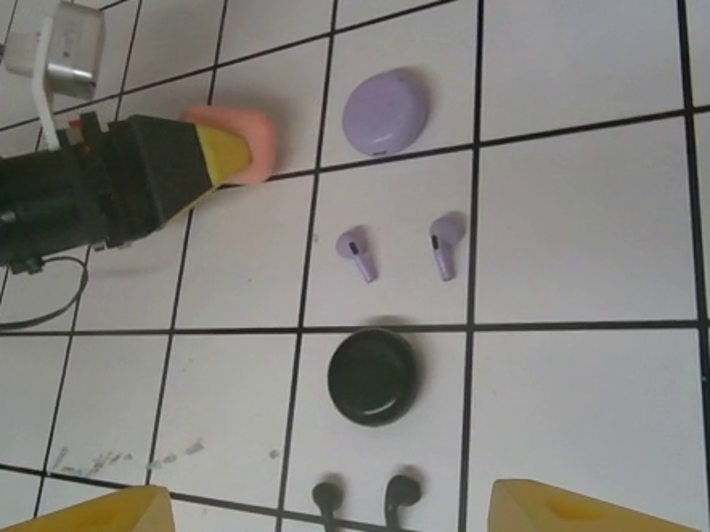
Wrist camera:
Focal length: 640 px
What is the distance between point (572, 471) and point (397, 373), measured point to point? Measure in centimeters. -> 8.9 cm
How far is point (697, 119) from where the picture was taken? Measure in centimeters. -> 29.8 cm
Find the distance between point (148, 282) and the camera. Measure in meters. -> 0.432 m
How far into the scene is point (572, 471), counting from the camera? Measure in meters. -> 0.276 m
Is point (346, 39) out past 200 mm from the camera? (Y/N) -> Y
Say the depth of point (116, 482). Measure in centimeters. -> 39.2 cm
